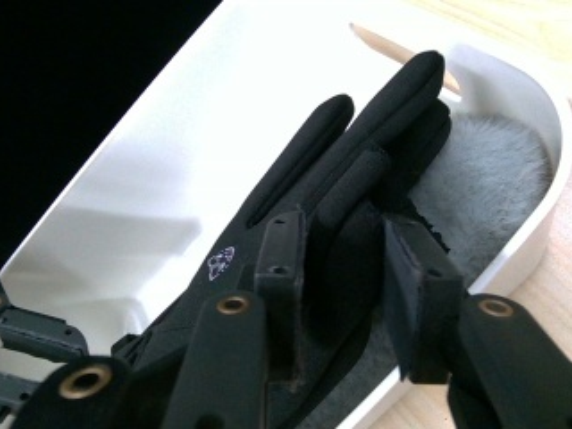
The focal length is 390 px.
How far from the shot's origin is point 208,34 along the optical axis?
22.1 cm

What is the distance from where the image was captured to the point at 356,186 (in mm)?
108

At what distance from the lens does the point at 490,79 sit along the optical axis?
0.125 meters

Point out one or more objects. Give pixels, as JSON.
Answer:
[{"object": "wooden pencil", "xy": [390, 45]}]

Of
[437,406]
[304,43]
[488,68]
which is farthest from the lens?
[304,43]

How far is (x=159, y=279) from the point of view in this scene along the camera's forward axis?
305mm

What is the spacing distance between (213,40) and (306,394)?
0.649 ft

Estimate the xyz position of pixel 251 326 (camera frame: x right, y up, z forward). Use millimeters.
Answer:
(-6, -18, 64)

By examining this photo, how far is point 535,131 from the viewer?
12.3 centimetres

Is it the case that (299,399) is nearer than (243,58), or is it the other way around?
(299,399)

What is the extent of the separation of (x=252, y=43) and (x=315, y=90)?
0.174ft

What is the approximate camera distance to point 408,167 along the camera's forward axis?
13.1cm

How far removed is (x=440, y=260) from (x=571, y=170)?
15.1 centimetres

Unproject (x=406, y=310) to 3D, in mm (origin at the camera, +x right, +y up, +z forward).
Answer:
(25, -20, 78)

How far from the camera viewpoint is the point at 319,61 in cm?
24.3

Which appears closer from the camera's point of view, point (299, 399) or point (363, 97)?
point (299, 399)

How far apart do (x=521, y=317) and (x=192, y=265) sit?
258 millimetres

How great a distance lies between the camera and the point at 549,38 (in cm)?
20.8
